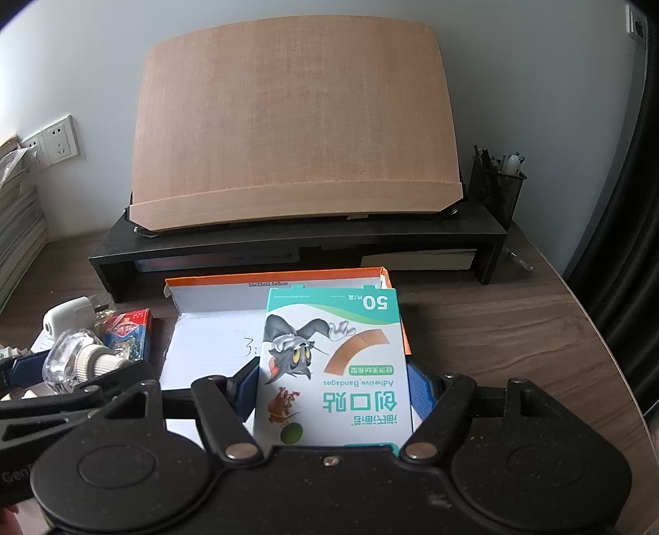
Question: Quick one: pixel 523,390 or pixel 336,232, which is farther out from the camera?
Answer: My answer is pixel 336,232.

Question: How far back from the lens is pixel 148,56?
Answer: Maybe 26.7 centimetres.

Question: How far is pixel 201,203 from where the picture was taken?
Answer: Its depth is about 29.3 centimetres.

Question: How far does the camera sit from pixel 314,68?
Answer: 28.8 centimetres from the camera.

Question: Checking: how far is pixel 107,288 from my camera right now?
Answer: 31.4 centimetres.

Question: the camera and pixel 428,349 more than 10 centimetres apart? True or false?
Answer: true

